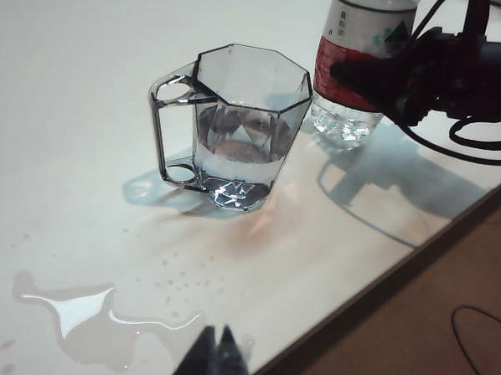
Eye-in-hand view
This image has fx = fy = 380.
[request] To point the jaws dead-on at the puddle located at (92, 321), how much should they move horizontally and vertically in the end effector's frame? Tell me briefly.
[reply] Move the gripper 8.8 cm left and 10.1 cm down.
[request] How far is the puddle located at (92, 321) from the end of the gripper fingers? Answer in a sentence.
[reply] Right now, the puddle located at (92, 321) is 16.5 cm from the gripper tips.
